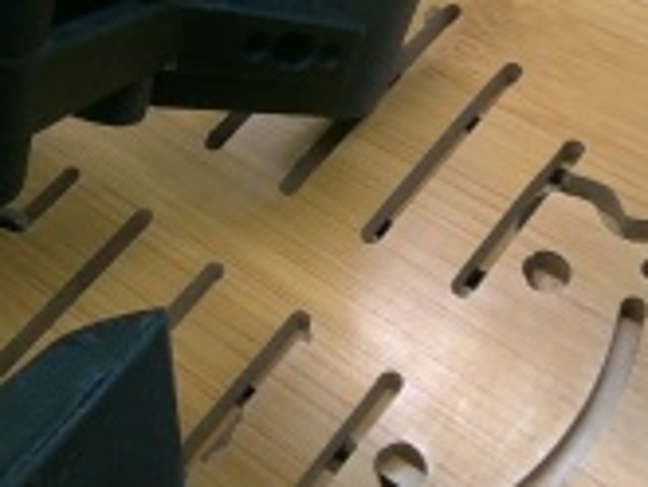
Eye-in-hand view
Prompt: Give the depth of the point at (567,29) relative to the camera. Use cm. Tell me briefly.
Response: The point at (567,29) is at a depth of 12.7 cm.

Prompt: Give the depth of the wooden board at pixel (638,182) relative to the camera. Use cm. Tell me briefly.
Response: The wooden board at pixel (638,182) is at a depth of 11.0 cm.

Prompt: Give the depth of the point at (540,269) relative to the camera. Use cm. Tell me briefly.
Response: The point at (540,269) is at a depth of 11.1 cm.

